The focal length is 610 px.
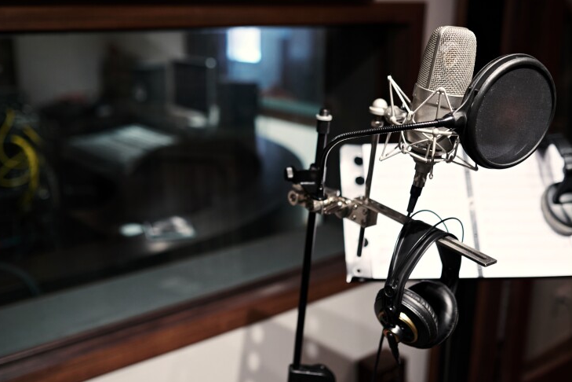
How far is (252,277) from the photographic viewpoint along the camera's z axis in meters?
1.86

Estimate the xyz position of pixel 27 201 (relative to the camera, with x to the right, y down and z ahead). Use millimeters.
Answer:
(-1021, 42, 2422)

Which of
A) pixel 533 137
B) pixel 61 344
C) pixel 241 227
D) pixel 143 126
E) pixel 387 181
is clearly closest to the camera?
pixel 533 137

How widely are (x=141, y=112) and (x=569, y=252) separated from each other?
2.41m

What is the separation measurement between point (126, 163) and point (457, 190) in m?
1.93

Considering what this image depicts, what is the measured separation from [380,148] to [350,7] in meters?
0.73

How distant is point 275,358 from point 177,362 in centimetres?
33

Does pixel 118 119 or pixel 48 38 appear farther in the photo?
pixel 118 119

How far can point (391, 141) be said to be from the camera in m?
1.26

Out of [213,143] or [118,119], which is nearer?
[213,143]

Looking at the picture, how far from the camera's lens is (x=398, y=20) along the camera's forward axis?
1.88 m

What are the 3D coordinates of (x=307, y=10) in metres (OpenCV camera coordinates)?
(0.06, -0.49, 1.65)

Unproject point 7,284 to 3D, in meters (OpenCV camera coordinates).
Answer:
(-0.89, 0.30, 1.95)

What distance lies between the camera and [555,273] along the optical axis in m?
1.18

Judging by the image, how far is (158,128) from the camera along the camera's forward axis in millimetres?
2979

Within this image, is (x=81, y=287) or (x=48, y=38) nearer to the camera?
(x=81, y=287)

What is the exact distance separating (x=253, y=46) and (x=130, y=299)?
0.96 m

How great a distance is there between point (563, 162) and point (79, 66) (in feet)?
7.75

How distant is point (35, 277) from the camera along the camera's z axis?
2075 millimetres

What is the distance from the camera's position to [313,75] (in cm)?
218

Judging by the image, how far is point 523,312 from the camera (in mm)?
2129

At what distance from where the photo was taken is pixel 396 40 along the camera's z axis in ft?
6.40

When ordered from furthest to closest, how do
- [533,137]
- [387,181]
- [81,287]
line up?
[81,287] → [387,181] → [533,137]
